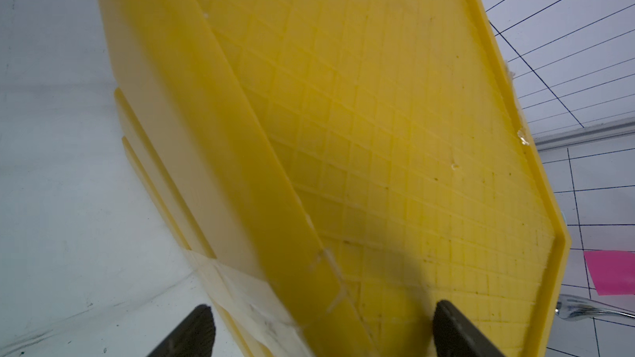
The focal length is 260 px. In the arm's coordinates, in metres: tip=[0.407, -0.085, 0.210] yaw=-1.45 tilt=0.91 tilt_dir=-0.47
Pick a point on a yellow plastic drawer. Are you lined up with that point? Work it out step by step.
Yellow plastic drawer: pixel (331, 151)
Where the gripper would land if lowered vertically: (316, 312)
Error right in the image ≈ -0.010 m (as if seen from straight overhead; perspective puts the point's pixel right of the landing spot)
Error up in the image ≈ 0.050 m
Image right, in the arm's axes = (cos(yaw), sin(yaw)) = (cos(-1.45), sin(-1.45)) = (0.121, -0.993)
Image up, in the arm's axes = (-sin(yaw), cos(yaw)) = (0.993, 0.121)
Move = error right · image right + error up · image up = -0.010 · (0.121, -0.993) + 0.050 · (0.993, 0.121) = (0.048, 0.016) m
Target = tip + move = (0.407, -0.085) + (0.048, 0.016) = (0.455, -0.069) m
Length of the move = √(0.048² + 0.016²) = 0.051 m
Lined up (within 0.02 m)? 0.051 ≥ 0.02, so no
